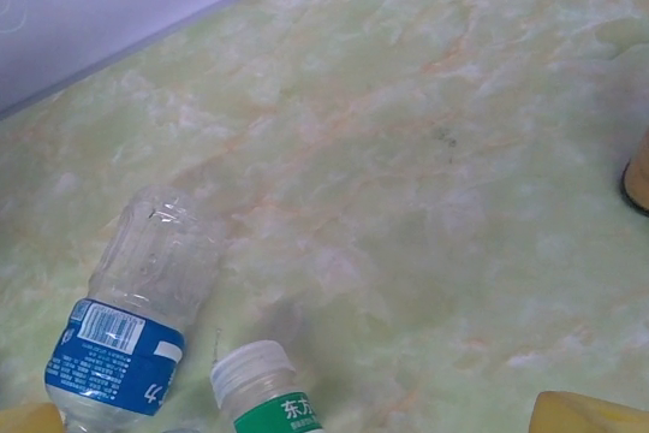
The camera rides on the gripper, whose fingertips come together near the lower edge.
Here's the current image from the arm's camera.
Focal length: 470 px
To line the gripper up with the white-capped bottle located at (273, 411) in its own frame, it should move 8 millimetres to the left and 84 millimetres down.
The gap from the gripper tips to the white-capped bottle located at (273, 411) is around 120 millimetres.
